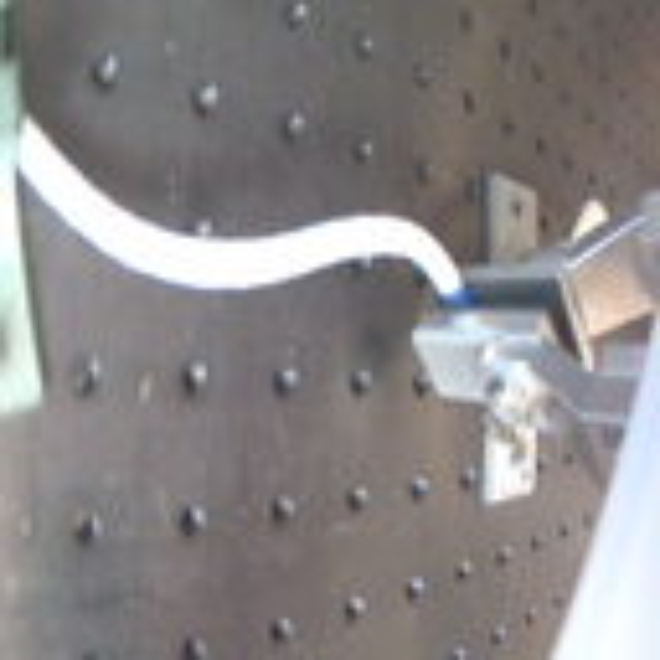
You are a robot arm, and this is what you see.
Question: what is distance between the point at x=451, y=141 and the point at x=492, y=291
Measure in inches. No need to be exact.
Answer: 2 inches

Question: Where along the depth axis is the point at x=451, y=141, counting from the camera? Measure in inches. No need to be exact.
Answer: 7 inches

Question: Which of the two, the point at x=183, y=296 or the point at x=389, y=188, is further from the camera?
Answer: the point at x=389, y=188

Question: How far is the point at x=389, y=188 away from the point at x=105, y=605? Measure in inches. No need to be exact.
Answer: 4 inches

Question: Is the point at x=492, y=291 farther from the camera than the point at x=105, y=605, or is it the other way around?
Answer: the point at x=492, y=291

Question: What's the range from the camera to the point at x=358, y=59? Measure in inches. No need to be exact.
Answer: 6 inches

